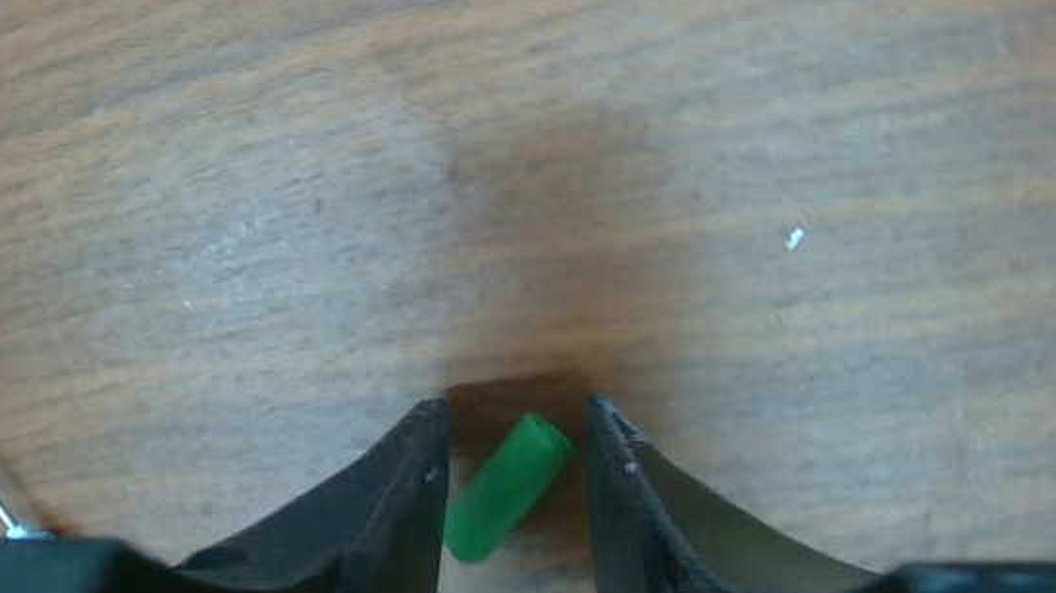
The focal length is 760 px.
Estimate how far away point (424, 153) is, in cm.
14.6
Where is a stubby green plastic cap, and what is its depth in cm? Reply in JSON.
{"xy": [536, 449], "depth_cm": 14.6}
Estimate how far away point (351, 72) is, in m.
0.145
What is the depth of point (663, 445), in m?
0.152
